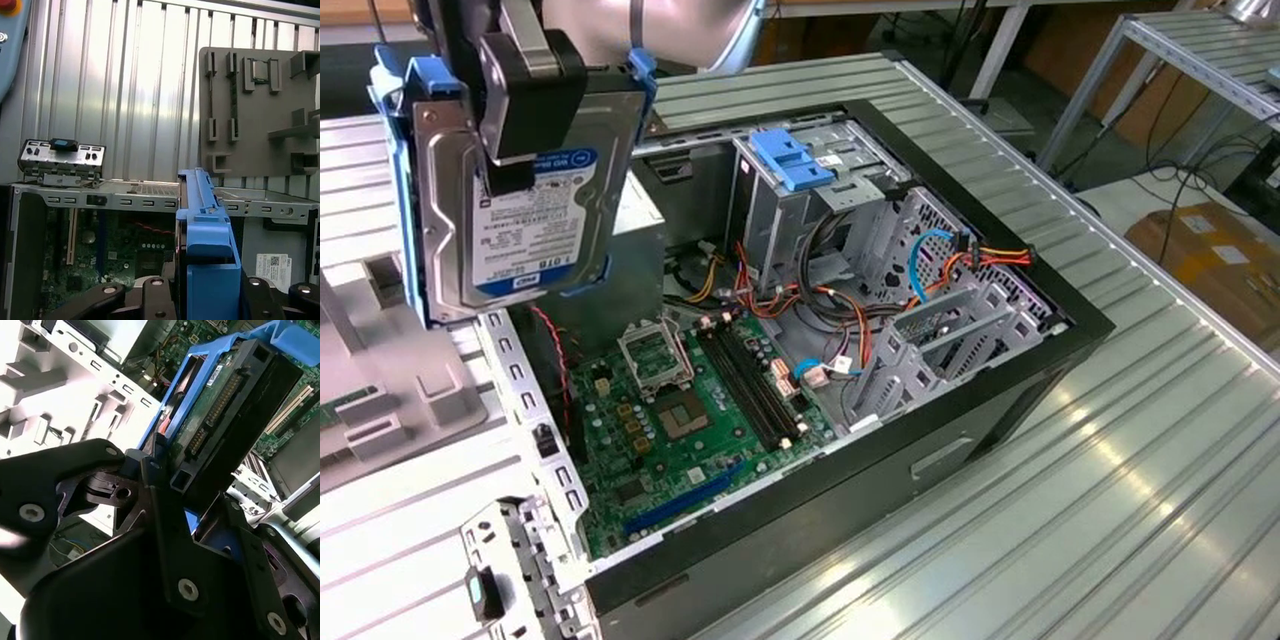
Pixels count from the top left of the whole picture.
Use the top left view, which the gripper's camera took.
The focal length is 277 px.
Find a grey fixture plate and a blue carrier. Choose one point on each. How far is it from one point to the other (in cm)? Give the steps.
Grey fixture plate: pixel (256, 118), depth: about 46.8 cm
Blue carrier: pixel (203, 223), depth: about 12.2 cm
Gap across the image: about 14.5 cm
Depth gap = 46.8 - 12.2 = 34.6 cm
Total distance = sqrt(gap across the image^2 + depth gap^2) = sqrt(14.5^2 + 34.6^2) = 37.5 cm
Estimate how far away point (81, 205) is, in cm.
26.9
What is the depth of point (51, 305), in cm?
40.8
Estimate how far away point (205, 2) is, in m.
0.469
